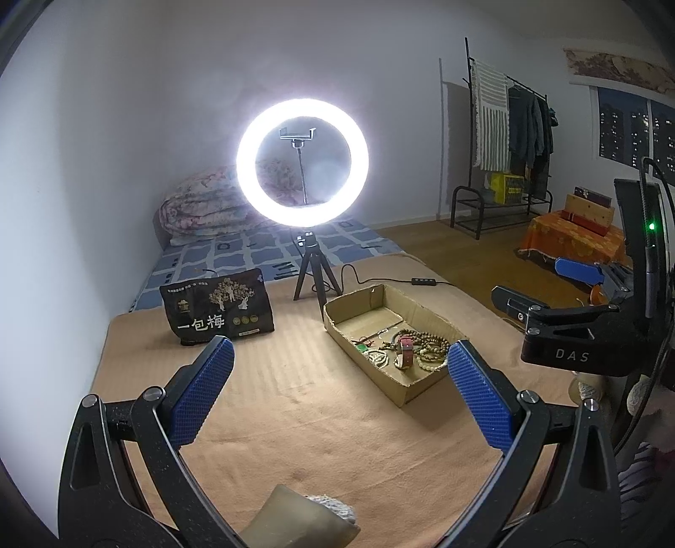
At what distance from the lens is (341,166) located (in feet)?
1.641

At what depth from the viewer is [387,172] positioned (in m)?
1.979

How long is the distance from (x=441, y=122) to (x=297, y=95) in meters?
1.294

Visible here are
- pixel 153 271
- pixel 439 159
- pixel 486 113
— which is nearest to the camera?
pixel 153 271

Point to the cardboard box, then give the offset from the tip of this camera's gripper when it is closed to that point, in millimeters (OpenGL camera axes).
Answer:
(426, 390), offset (153, -179, -264)

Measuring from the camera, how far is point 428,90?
1.769 meters

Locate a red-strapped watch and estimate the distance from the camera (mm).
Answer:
[406,347], 412 mm

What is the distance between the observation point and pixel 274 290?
0.719 meters

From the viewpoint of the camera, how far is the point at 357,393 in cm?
40.4

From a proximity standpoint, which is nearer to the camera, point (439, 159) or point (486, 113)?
point (486, 113)

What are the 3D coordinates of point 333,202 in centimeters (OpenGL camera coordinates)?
(-1.1, 13.1, -52.6)

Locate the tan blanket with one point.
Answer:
(295,401)

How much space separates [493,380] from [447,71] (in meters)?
2.652

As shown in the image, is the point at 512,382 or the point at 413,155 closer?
the point at 512,382

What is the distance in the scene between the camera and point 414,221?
2.275 m

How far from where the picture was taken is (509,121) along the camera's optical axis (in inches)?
67.30

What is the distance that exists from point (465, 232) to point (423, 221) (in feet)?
1.427

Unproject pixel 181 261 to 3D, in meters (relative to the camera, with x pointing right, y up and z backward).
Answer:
(-0.661, 0.020, -0.960)

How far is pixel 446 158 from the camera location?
211.7 cm

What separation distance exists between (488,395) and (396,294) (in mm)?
507
